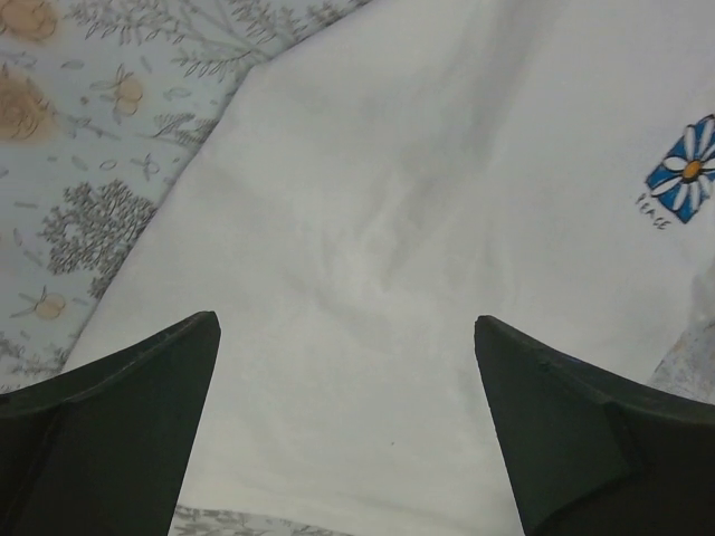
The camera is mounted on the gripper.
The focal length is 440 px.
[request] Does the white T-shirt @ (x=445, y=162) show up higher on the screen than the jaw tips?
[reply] Yes.
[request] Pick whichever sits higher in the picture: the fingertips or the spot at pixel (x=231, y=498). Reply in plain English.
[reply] In the picture, the fingertips appear higher than the spot at pixel (x=231, y=498).
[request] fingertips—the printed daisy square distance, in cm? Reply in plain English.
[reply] Roughly 36.9 centimetres.
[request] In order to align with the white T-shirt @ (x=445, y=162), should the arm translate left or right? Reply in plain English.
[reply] From what I can see, right.
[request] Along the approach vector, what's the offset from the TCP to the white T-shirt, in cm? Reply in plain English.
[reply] 15.0 centimetres or so.
